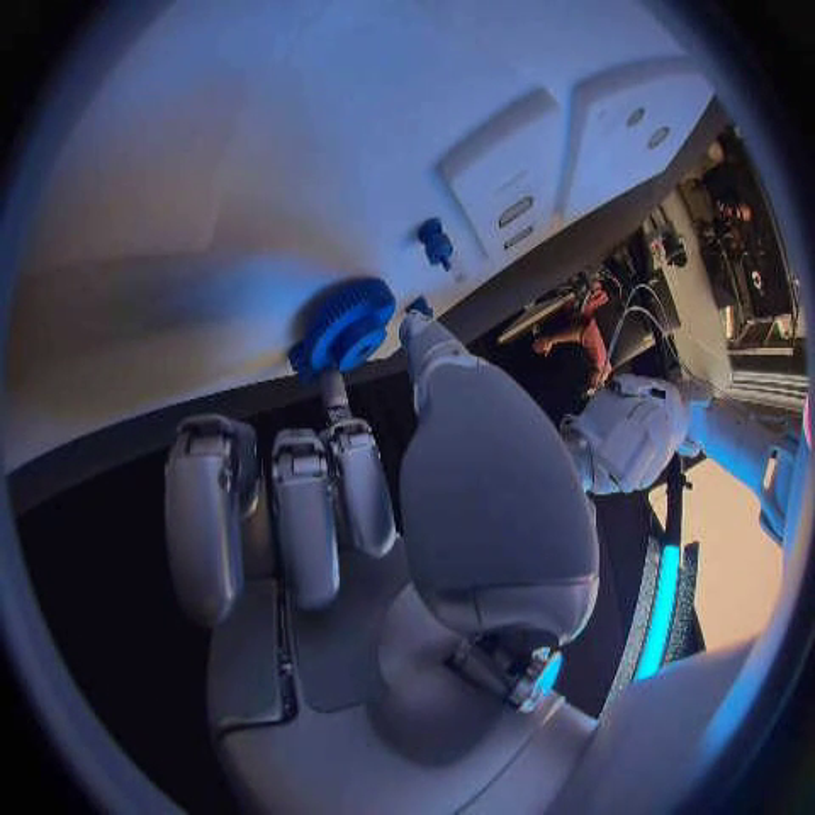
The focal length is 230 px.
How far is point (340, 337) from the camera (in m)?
0.12
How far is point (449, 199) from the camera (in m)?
0.09
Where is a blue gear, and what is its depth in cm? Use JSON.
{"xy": [352, 321], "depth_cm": 12.1}
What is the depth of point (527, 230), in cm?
13.0
